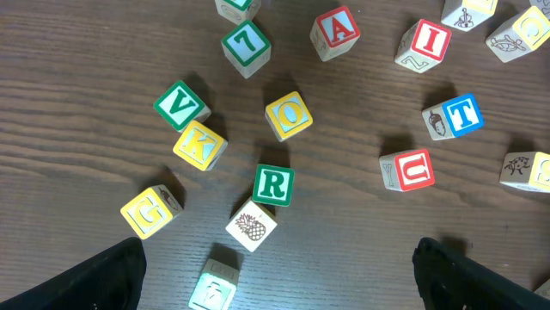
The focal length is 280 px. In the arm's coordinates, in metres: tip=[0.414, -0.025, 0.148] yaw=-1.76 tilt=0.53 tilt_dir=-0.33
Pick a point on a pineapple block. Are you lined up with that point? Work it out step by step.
Pineapple block: pixel (253, 224)
Where the gripper would land: (263, 209)
Gap right in the picture ≈ -0.008 m
Gap up in the picture ≈ -0.013 m
Picture right, in the arm's axes = (cos(yaw), sin(yaw)) = (cos(-1.76), sin(-1.76)) = (-0.188, -0.982)
Picture up, in the arm's axes = (-sin(yaw), cos(yaw)) = (0.982, -0.188)
Move = gap right · picture right + gap up · picture up = -0.008 · (-0.188, -0.982) + (-0.013) · (0.982, -0.188) = (-0.011, 0.010) m
New position = tip + move = (0.414, -0.025) + (-0.011, 0.010) = (0.403, -0.015) m
Distance to move = √((-0.011)² + 0.010²) = 0.015 m
Lined up (within 0.02 m)? 0.015 < 0.02, so yes
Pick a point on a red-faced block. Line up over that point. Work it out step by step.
Red-faced block: pixel (406, 166)
Where the gripper would land: (263, 209)
Gap right in the picture ≈ 0.117 m
Gap up in the picture ≈ 0.034 m
Picture right, in the arm's axes = (cos(yaw), sin(yaw)) = (cos(-1.76), sin(-1.76)) = (-0.188, -0.982)
Picture up, in the arm's axes = (-sin(yaw), cos(yaw)) = (0.982, -0.188)
Move = gap right · picture right + gap up · picture up = 0.117 · (-0.188, -0.982) + 0.034 · (0.982, -0.188) = (0.011, -0.121) m
New position = tip + move = (0.414, -0.025) + (0.011, -0.121) = (0.425, -0.146) m
Distance to move = √(0.011² + (-0.121)²) = 0.121 m
Lined up before moving (within 0.02 m)? 0.121 ≥ 0.02, so no
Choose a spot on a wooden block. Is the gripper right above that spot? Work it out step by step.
Wooden block: pixel (153, 207)
Where the gripper would land: (263, 209)
Gap right in the picture ≈ -0.085 m
Gap up in the picture ≈ 0.000 m
Picture right, in the arm's axes = (cos(yaw), sin(yaw)) = (cos(-1.76), sin(-1.76)) = (-0.188, -0.982)
Picture up, in the arm's axes = (-sin(yaw), cos(yaw)) = (0.982, -0.188)
Move = gap right · picture right + gap up · picture up = -0.085 · (-0.188, -0.982) + 0.000 · (0.982, -0.188) = (0.016, 0.083) m
New position = tip + move = (0.414, -0.025) + (0.016, 0.083) = (0.430, 0.058) m
Distance to move = √(0.016² + 0.083²) = 0.085 m
Lined up (within 0.02 m)? 0.085 ≥ 0.02, so no
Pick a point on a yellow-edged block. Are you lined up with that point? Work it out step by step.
Yellow-edged block: pixel (289, 117)
Where the gripper would land: (263, 209)
Gap right in the picture ≈ 0.020 m
Gap up in the picture ≈ 0.072 m
Picture right, in the arm's axes = (cos(yaw), sin(yaw)) = (cos(-1.76), sin(-1.76)) = (-0.188, -0.982)
Picture up, in the arm's axes = (-sin(yaw), cos(yaw)) = (0.982, -0.188)
Move = gap right · picture right + gap up · picture up = 0.020 · (-0.188, -0.982) + 0.072 · (0.982, -0.188) = (0.067, -0.033) m
New position = tip + move = (0.414, -0.025) + (0.067, -0.033) = (0.481, -0.058) m
Distance to move = √(0.067² + (-0.033)²) = 0.075 m
Lined up (within 0.02 m)? 0.075 ≥ 0.02, so no
